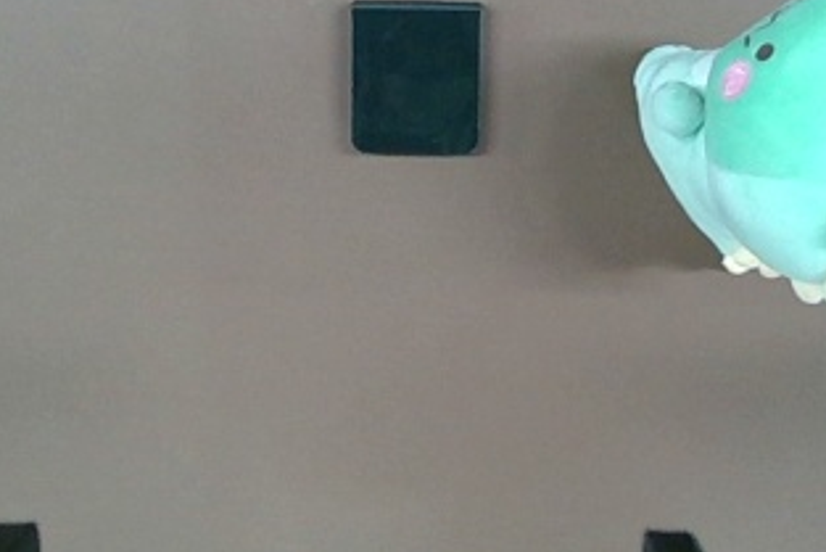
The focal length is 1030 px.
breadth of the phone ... 7.4 cm
